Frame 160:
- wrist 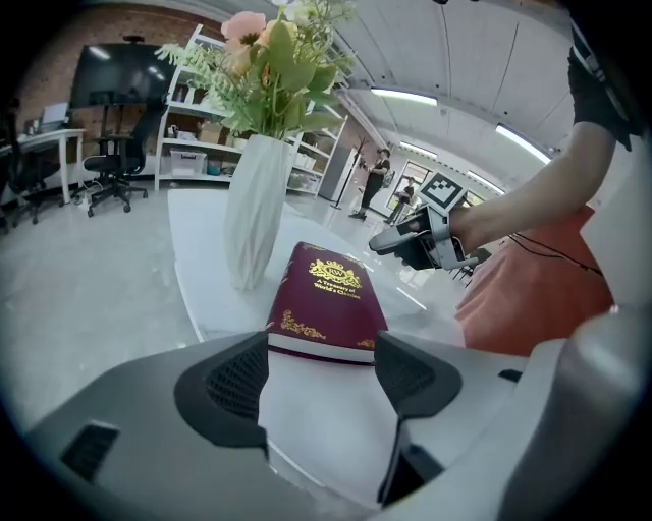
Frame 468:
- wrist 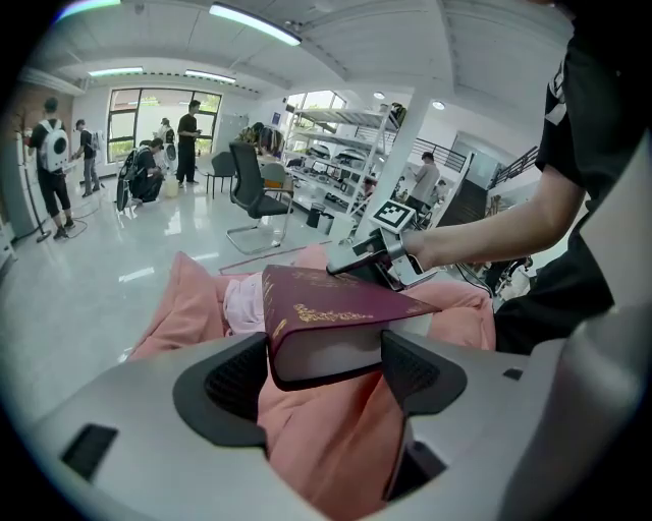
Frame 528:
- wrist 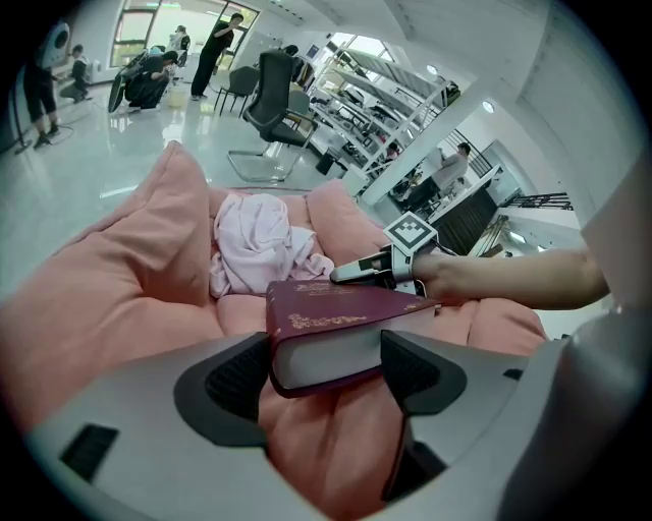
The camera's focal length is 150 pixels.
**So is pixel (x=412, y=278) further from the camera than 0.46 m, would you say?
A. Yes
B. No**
B

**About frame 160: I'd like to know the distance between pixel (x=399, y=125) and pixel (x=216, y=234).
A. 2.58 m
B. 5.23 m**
B

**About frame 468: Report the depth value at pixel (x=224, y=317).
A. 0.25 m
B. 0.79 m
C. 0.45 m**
C

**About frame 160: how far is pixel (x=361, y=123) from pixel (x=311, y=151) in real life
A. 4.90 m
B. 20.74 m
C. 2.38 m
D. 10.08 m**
C

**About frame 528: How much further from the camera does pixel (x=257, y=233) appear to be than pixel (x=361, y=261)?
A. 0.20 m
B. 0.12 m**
B

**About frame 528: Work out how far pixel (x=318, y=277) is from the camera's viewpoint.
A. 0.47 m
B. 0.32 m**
A

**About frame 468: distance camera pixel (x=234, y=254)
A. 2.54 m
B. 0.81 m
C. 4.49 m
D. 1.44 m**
D

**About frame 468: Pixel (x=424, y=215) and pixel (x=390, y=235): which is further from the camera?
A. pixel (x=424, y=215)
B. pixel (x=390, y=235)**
A

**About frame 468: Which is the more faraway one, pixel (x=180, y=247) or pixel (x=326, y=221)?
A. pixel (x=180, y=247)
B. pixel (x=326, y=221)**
B

